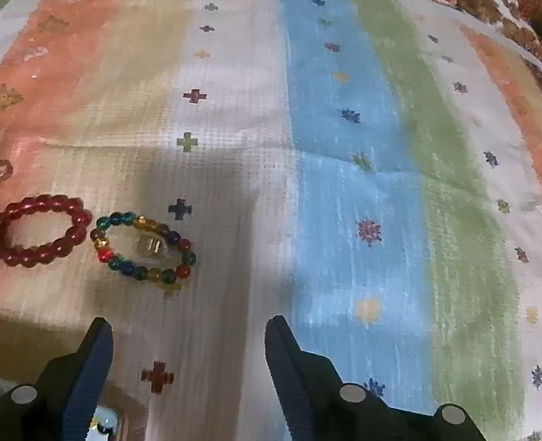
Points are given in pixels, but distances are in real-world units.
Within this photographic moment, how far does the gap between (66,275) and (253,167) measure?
15.4cm

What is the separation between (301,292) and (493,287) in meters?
0.183

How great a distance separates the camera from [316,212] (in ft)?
0.836

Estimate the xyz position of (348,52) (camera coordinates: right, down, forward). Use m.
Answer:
(0.096, -0.189, 0.369)

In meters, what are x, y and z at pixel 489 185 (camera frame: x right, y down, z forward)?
(0.235, -0.039, 0.323)

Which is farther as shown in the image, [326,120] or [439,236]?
[326,120]

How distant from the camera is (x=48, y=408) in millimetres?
60

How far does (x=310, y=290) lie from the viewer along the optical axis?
0.753ft

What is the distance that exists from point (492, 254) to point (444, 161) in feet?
0.323

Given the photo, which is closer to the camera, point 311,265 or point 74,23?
point 311,265

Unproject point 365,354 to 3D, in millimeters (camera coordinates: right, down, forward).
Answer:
(65, 85, 217)

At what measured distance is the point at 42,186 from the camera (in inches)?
8.96

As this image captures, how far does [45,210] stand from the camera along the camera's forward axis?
220 millimetres

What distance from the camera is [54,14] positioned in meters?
0.327

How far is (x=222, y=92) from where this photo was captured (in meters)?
0.299

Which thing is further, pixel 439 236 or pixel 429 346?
pixel 439 236

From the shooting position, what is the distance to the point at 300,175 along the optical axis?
0.874ft

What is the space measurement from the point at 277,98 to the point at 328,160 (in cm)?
7.6

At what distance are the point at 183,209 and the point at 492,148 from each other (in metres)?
0.356

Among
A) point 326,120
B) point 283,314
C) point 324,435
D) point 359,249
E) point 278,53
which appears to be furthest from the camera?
point 278,53

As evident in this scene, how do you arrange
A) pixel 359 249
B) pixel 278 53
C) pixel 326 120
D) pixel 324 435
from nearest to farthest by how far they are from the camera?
1. pixel 324 435
2. pixel 359 249
3. pixel 326 120
4. pixel 278 53

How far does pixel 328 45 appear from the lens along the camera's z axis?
368 mm

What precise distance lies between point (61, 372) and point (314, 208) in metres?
0.207
